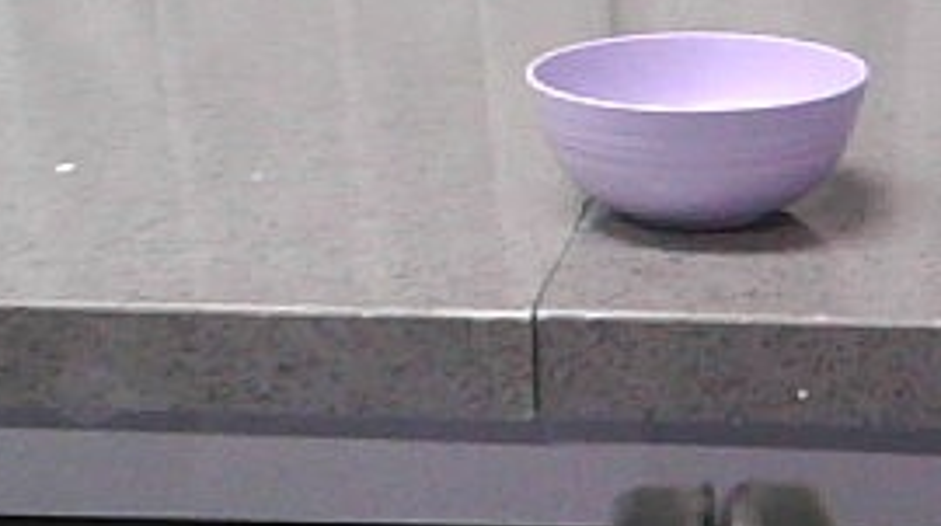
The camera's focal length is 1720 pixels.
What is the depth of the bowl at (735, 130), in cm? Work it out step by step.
True span: about 11.4 cm
Edges: (545, 130), (848, 130)
Span in the image = 848 - 545 = 303 px
Distance from the camera = focal length * true span / span in the image = 1720 * 11.4 / 303 = 64.7 cm
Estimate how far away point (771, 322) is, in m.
0.579
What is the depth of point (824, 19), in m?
1.073
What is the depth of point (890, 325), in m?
0.576
